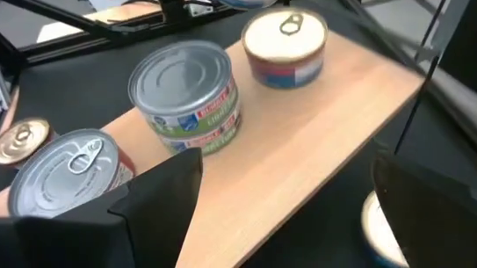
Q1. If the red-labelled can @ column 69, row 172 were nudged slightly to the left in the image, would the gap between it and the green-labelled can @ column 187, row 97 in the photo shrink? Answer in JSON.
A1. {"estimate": "no"}

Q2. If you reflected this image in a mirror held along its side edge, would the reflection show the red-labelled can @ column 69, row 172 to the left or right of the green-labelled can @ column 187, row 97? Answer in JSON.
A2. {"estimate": "right"}

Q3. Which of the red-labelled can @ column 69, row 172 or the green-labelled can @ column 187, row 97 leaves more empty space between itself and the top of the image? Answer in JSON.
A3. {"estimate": "the red-labelled can"}

